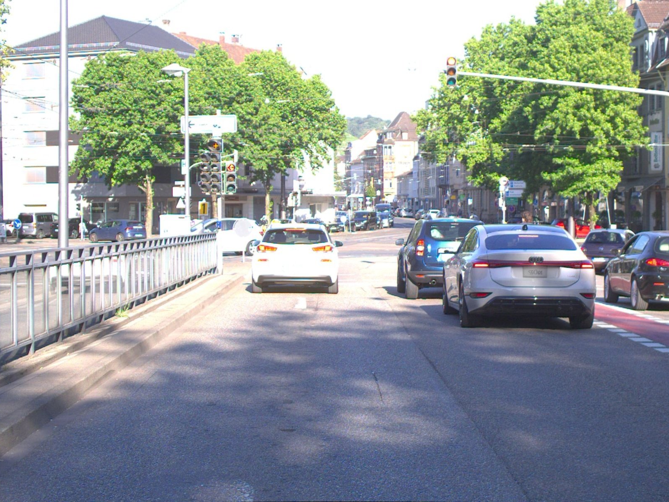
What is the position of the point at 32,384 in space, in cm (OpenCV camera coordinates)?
(-250, 110, 1189)

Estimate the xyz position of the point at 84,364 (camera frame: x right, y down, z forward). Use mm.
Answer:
(-2381, 1075, 13657)

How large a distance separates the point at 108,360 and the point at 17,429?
4.47m

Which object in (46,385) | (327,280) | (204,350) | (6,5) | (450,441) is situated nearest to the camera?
(450,441)

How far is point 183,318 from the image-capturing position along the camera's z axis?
19852 mm

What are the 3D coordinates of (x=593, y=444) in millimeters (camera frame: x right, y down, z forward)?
(1824, 1349, 10100)

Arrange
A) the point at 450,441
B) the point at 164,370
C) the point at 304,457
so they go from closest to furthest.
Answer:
1. the point at 304,457
2. the point at 450,441
3. the point at 164,370

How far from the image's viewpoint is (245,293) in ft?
96.1

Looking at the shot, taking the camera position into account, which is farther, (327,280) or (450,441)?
(327,280)

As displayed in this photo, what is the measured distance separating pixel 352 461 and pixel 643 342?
9.97 meters

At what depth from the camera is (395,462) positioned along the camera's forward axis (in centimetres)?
918

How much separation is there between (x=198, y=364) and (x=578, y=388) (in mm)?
4062

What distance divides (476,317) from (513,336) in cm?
129

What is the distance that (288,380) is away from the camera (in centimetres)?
1358

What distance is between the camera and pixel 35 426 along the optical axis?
32.5 feet

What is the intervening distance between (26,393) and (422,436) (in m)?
3.21

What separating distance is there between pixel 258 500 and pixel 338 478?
2.85 feet

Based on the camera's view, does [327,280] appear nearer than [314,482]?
No

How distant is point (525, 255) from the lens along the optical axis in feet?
64.6

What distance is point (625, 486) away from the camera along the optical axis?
8550 mm

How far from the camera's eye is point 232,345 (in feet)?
56.6

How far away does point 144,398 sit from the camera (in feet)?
40.2

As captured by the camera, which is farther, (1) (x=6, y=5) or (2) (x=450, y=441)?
(1) (x=6, y=5)
